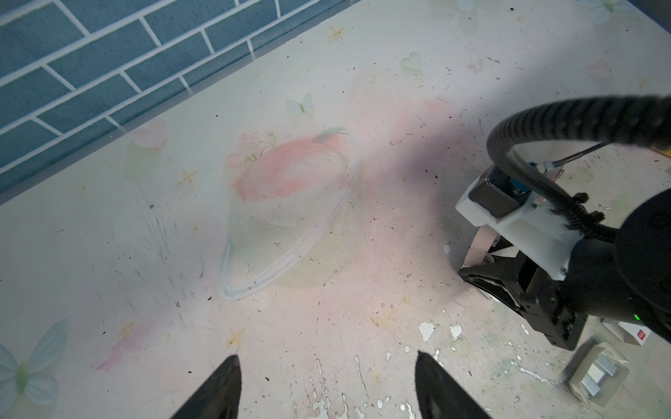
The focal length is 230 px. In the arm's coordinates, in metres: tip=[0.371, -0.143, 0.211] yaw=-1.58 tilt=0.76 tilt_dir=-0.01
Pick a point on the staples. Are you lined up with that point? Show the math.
Staples: at (597, 372)
Going straight down, the gripper lands at: (325, 324)
Gap right in the picture: about 0.316 m
Gap up in the picture: about -0.051 m
Picture right, in the arm's axes = (cos(yaw), sin(yaw)) = (cos(-1.58), sin(-1.58)) = (-0.009, -1.000)
Picture up, in the arm's axes = (-sin(yaw), cos(yaw)) = (1.000, -0.009)
Move = gap right * picture right + gap up * picture up = 0.316 * (-0.009, -1.000) + (-0.051) * (1.000, -0.009) = (-0.054, -0.316) m
Goal = tip + move = (0.371, -0.143) + (-0.054, -0.316) = (0.317, -0.459) m
Distance to move = sqrt((-0.054)^2 + (-0.316)^2) = 0.321 m
Lined up (within 0.02 m)? 0.321 >= 0.02, so no
